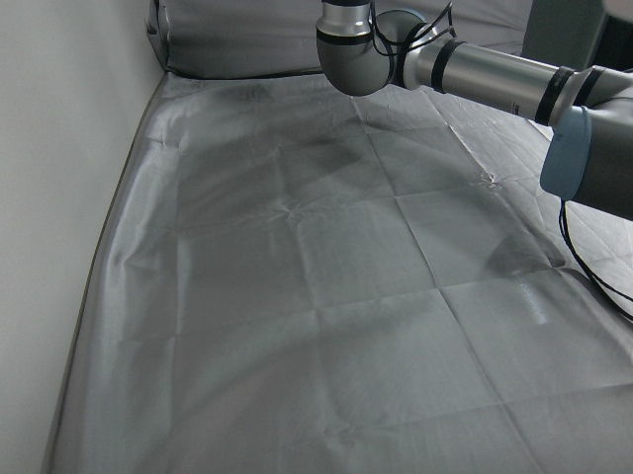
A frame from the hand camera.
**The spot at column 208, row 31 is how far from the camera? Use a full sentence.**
The spot at column 208, row 31 has a depth from the camera of 45.1 inches.

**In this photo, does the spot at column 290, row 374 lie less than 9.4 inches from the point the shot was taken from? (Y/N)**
N

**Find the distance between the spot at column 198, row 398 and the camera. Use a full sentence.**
The distance between the lens and the spot at column 198, row 398 is 20.6 inches.

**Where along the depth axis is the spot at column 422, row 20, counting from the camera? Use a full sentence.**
The camera sees the spot at column 422, row 20 at a depth of 32.3 inches.

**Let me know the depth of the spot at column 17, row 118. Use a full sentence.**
The camera is separated from the spot at column 17, row 118 by 18.9 inches.

